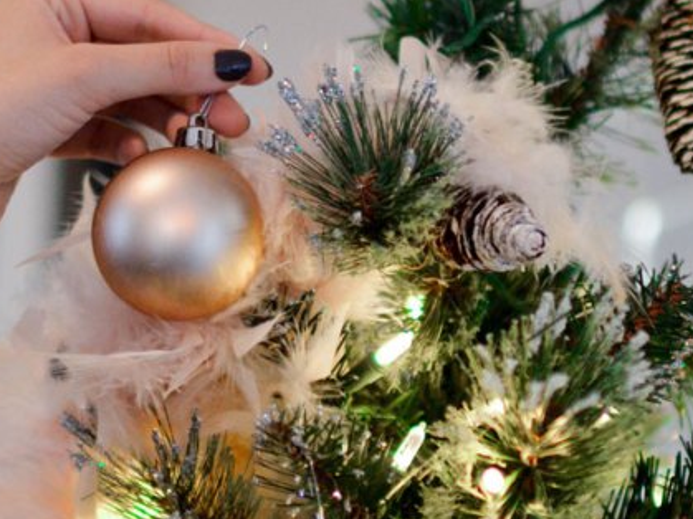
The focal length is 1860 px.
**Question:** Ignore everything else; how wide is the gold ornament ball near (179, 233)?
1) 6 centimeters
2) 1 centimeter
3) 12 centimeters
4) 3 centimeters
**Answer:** 1)

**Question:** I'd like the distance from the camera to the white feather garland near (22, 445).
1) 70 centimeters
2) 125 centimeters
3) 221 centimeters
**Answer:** 1)

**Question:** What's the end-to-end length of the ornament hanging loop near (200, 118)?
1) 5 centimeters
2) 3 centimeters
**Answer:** 1)

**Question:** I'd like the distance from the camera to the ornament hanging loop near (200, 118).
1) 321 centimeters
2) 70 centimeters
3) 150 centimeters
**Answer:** 2)

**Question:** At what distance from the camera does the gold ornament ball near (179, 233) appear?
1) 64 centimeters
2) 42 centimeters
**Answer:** 1)

